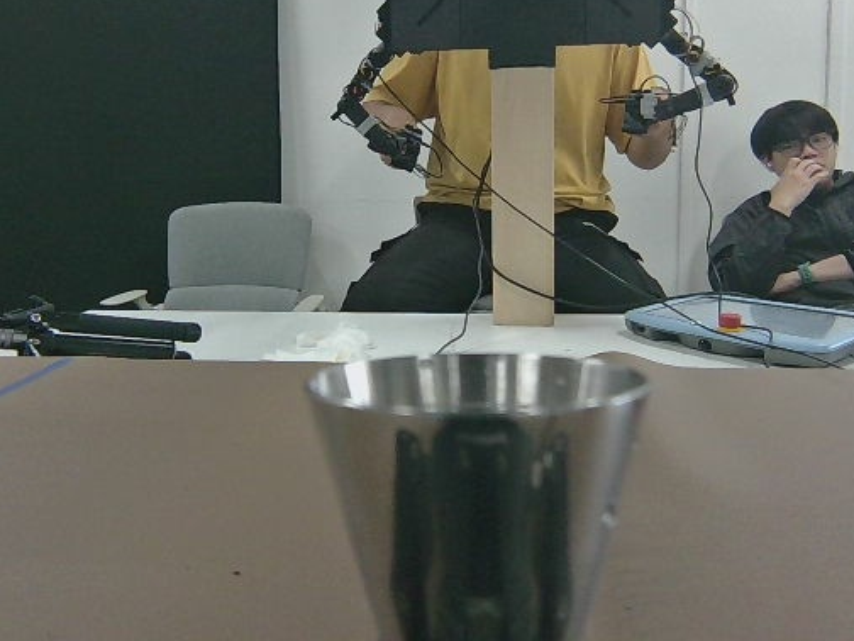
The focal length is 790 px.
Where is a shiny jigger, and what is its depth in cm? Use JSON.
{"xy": [478, 463], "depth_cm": 19.1}
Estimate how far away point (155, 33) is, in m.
2.371
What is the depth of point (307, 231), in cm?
227.9
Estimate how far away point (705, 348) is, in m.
1.035
